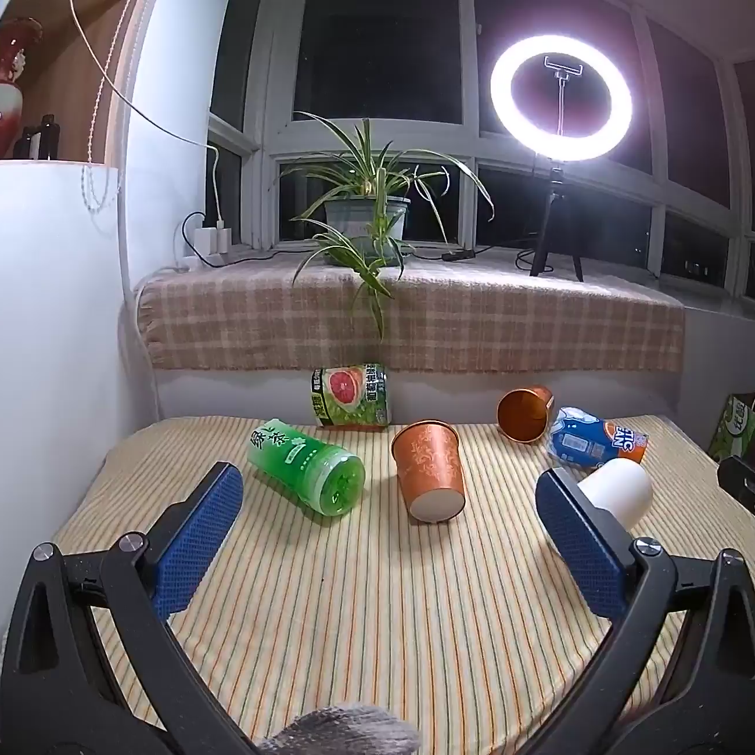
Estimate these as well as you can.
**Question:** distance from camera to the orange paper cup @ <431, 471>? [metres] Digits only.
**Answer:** 0.303

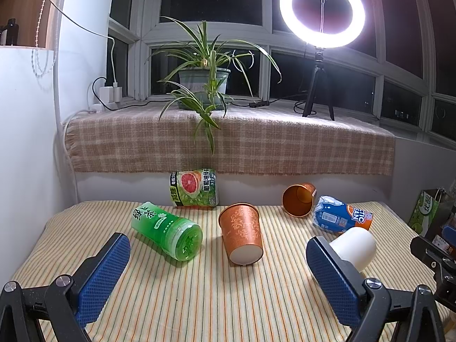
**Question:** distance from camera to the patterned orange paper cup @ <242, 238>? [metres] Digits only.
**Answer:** 0.296

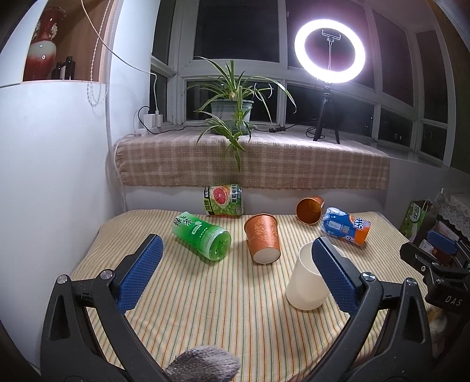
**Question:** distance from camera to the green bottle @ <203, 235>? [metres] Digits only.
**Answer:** 0.308

